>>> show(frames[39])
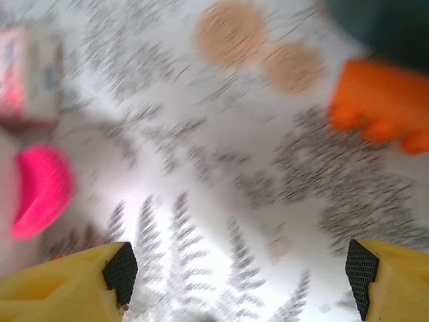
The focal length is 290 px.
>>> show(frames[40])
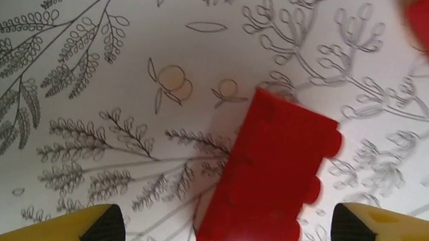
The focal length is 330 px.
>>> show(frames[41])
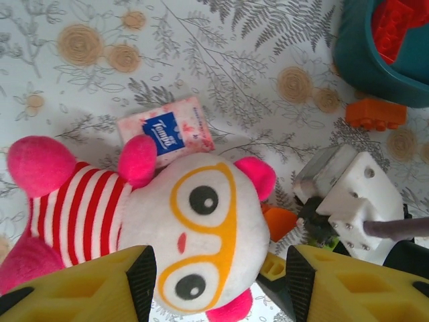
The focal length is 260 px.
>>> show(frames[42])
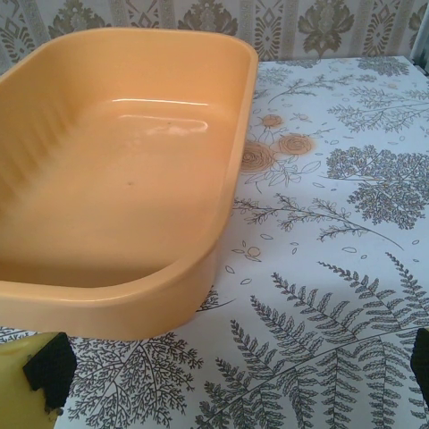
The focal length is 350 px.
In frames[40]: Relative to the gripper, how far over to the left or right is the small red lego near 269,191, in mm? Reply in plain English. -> The left-right offset of the small red lego near 269,191 with respect to the end effector is 11 mm right.
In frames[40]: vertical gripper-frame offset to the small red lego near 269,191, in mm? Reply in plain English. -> In the gripper frame, the vertical correction needed to align with the small red lego near 269,191 is 8 mm up.
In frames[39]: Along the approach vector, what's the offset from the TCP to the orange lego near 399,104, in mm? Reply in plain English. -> The orange lego near 399,104 lies ahead of the gripper tips, along the gripper axis, by 34 mm.
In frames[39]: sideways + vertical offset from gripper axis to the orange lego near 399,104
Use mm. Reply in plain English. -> The end effector points straight at the orange lego near 399,104 after shifting 60 mm right and 40 mm up.
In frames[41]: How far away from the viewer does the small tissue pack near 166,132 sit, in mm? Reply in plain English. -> From the lens, the small tissue pack near 166,132 is about 225 mm away.
